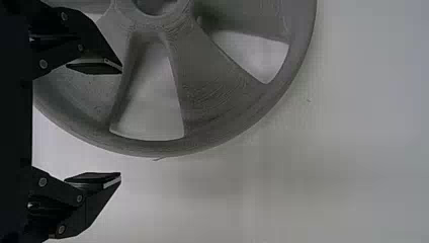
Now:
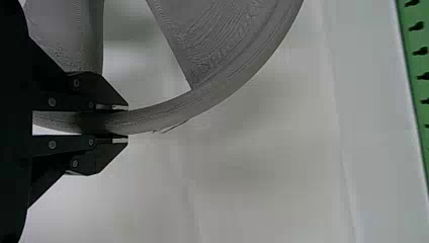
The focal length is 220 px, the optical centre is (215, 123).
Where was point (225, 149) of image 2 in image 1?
[313, 210]
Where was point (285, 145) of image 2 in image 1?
[405, 222]
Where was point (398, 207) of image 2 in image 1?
out of view
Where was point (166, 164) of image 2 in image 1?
[235, 214]
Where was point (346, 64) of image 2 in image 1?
out of view
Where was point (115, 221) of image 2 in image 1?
out of view
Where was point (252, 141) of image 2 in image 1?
[354, 206]
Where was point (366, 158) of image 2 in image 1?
out of view
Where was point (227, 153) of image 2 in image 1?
[315, 215]
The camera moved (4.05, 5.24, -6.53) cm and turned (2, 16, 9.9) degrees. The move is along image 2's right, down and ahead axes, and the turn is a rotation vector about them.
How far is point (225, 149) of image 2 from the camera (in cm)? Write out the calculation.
Same point in image 1: (313, 210)
Lens distortion: small
Corrected for the turn = (313, 210) rotated by (-2, -16, -9.9) degrees = (260, 199)
Shift in y = 199 − 149 = 50 px
Pixels from centre = 199 − 123 = 76 px
Depth = (focal length × move down − pixels from centre × move ahead) / shift = (220 × 5.24 − 76 × (-6.53)) / 50 = (1152.8 − (-496.28)) / 50 = 1649.08 / 50 = 33.0 cm
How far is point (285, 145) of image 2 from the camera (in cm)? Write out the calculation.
Same point in image 1: (405, 222)
Lens distortion: small
Corrected for the turn = (405, 222) rotated by (-2, -16, -9.9) degrees = (330, 189)
Shift in x = 330 − 285 = 45 px
Pixels from centre = 330 − 215 = 115 px
Depth = (focal length × move right − pixels from centre × move ahead) / shift = (220 × 4.05 − 115 × (-6.53)) / 45 = (891 − (-750.95)) / 45 = 1641.95 / 45 = 36.5 cm
